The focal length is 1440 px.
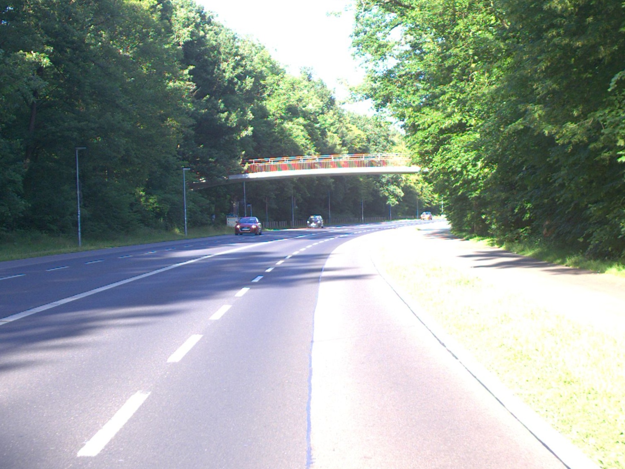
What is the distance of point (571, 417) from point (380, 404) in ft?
5.22

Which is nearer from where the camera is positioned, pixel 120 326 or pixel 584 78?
pixel 120 326

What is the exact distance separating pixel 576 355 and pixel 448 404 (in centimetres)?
306

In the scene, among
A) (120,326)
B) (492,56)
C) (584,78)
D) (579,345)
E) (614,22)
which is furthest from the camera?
(492,56)

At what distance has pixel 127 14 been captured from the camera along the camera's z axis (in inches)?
3088

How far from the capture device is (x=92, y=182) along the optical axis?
255ft

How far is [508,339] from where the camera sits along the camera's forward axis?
17.0 metres

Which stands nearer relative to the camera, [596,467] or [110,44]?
[596,467]

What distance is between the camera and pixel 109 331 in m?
18.6

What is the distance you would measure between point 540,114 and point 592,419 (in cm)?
2673

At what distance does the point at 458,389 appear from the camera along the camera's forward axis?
12741mm

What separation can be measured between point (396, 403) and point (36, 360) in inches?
190

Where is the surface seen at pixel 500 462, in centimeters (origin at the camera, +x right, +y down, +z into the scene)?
(117, 141, 897)

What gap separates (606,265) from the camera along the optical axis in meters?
35.6

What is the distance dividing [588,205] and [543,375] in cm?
2974

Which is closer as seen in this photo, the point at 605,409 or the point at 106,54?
the point at 605,409

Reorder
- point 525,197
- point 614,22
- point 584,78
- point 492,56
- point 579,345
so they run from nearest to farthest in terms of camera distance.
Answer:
point 579,345
point 614,22
point 584,78
point 492,56
point 525,197

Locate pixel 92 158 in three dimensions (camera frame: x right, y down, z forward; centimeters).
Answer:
(-1225, -419, 7974)

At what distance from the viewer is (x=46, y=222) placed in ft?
257

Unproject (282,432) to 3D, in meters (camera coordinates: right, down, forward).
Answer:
(-0.21, 1.36, 9.97)

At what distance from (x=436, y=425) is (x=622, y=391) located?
1.59m

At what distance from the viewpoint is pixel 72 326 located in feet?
63.0

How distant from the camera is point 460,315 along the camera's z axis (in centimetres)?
2112
